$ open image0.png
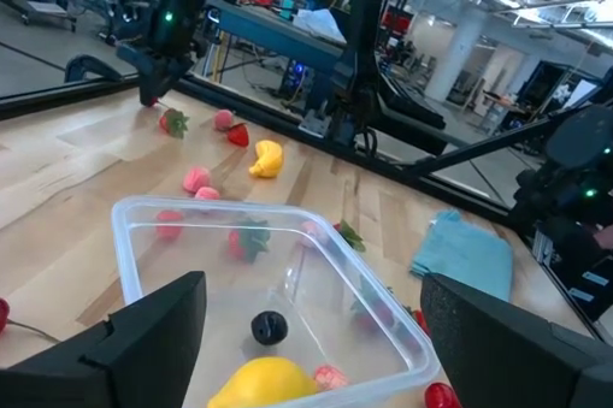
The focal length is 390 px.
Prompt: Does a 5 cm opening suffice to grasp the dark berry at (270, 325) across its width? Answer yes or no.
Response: Yes.

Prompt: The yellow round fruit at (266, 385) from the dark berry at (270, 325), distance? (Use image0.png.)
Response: 8.4 cm.

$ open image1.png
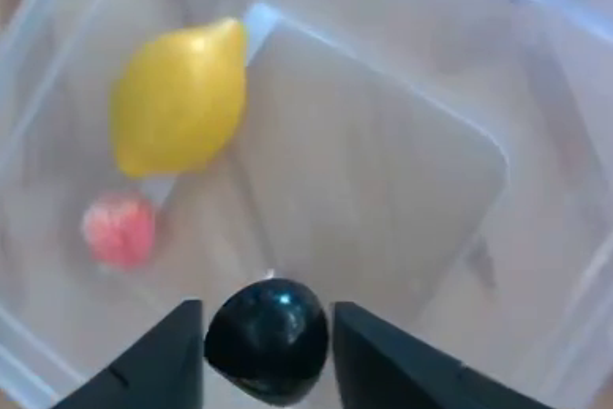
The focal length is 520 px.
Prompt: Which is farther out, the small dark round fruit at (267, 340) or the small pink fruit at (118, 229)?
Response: The small pink fruit.

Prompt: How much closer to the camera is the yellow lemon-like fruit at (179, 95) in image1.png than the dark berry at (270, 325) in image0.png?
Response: 11.1 cm.

